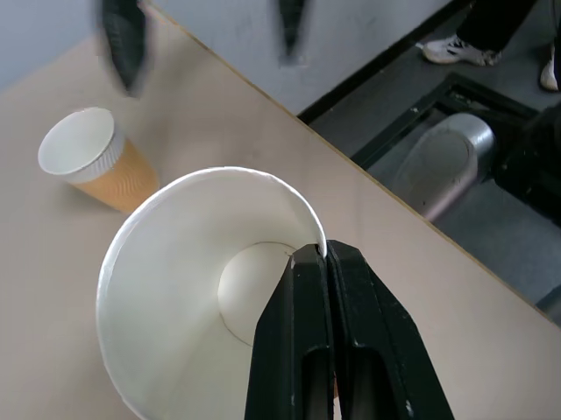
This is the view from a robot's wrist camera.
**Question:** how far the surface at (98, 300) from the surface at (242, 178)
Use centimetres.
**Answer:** 5.4 centimetres

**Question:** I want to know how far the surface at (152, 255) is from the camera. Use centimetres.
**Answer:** 11.7 centimetres

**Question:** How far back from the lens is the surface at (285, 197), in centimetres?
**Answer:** 10.3 centimetres

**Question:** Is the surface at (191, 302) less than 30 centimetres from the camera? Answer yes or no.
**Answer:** Yes

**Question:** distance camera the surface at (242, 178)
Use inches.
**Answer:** 4.1 inches

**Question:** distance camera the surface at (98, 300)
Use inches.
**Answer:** 3.8 inches

